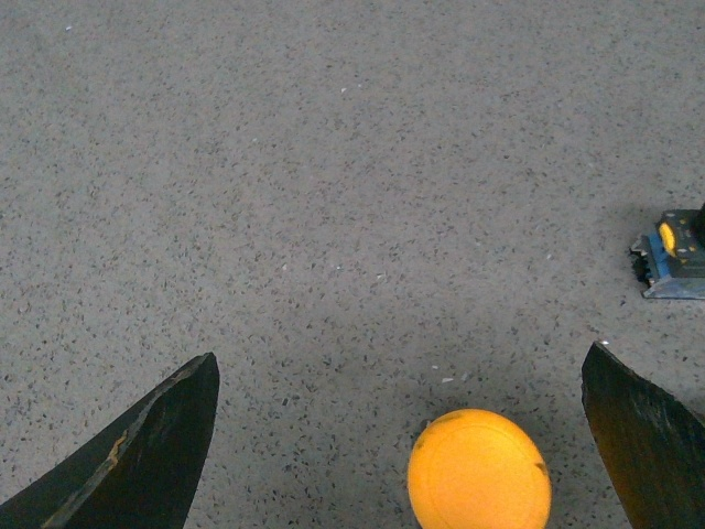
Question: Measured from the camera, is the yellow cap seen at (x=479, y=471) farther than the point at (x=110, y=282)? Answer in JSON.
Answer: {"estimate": false}

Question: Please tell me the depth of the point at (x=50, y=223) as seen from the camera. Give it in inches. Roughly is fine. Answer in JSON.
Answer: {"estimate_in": 10}

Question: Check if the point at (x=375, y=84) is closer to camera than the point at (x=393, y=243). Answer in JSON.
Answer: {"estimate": false}

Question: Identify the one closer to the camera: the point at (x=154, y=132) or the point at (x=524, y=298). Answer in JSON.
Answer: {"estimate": "point at (x=524, y=298)"}

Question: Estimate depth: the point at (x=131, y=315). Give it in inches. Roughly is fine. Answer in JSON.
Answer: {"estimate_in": 9}

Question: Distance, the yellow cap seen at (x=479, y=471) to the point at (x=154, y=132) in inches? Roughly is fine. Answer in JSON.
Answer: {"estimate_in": 11}

